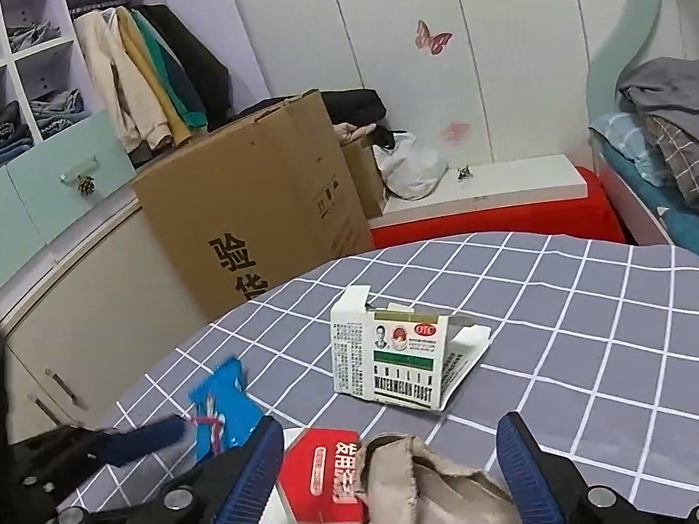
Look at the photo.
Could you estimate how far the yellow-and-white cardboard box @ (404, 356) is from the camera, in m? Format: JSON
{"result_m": 0.190}
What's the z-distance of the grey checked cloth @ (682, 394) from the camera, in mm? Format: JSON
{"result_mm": 153}
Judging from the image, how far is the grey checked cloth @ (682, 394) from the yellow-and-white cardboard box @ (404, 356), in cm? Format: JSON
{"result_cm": 14.2}
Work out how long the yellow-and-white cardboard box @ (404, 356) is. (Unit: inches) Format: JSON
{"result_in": 3.0}
